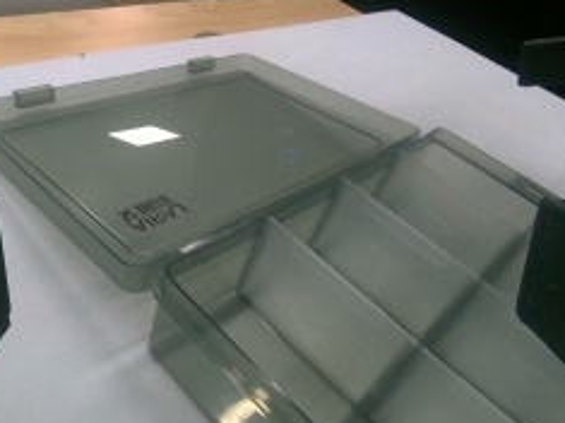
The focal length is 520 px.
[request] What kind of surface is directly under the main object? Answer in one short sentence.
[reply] It is on a flat white surface.
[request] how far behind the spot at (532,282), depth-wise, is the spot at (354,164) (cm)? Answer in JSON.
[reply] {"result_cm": 12.7}
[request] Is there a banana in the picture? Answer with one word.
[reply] No
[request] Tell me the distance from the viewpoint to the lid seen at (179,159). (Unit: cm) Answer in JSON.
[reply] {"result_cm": 26.1}
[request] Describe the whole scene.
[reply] A see-through, grey-green plastic box with dividers lies open, with its lid folded back flat and some dark printing on it. It rests on a white surface, with a strip of light wood behind it. Dark gripper parts show at the left and right edges of the view.
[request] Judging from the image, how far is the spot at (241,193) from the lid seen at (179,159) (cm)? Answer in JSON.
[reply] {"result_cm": 3.6}
